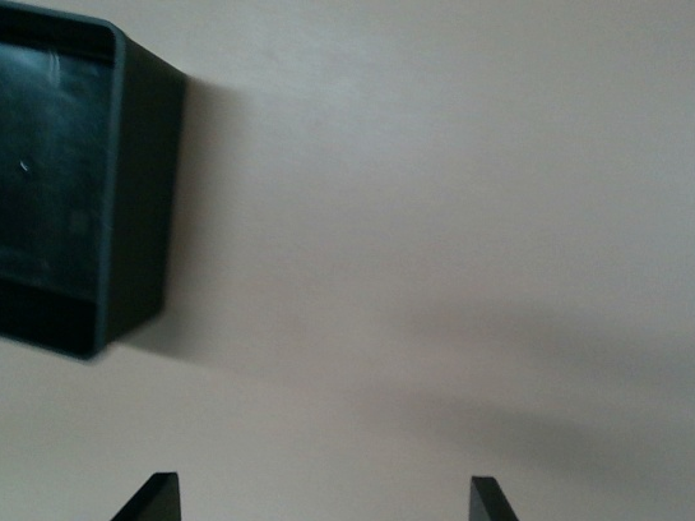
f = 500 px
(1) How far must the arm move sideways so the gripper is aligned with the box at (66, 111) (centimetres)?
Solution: 25.0 centimetres left
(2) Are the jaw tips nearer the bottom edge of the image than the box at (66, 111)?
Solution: yes
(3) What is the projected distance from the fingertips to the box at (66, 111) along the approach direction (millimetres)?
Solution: 300 millimetres
